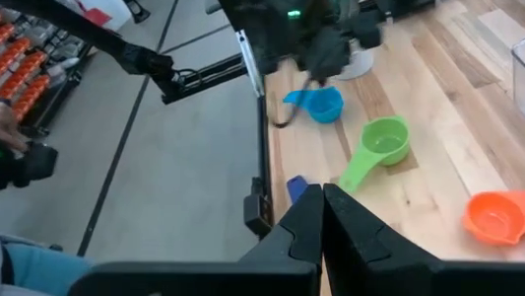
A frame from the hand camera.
What left-right and up-down translation of the end effector aligns it with the orange cup at x=505, y=214, leaving depth alone? Right: 24.2 cm, down: 15.4 cm.
Can you tell how far the orange cup at x=505, y=214 is from the camera? 37.2 cm.
